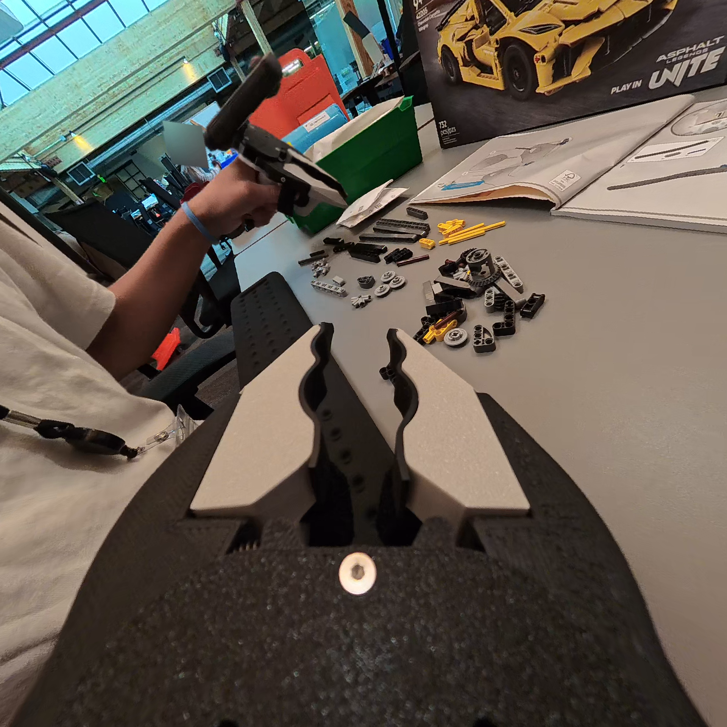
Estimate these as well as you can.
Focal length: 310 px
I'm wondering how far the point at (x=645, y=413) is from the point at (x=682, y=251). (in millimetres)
139 millimetres
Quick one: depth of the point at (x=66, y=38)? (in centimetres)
462.7 centimetres
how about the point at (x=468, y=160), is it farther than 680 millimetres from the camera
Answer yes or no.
No
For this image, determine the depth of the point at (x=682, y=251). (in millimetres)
211 millimetres
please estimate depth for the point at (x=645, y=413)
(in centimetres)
15.8 centimetres
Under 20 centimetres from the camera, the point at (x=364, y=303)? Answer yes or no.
No
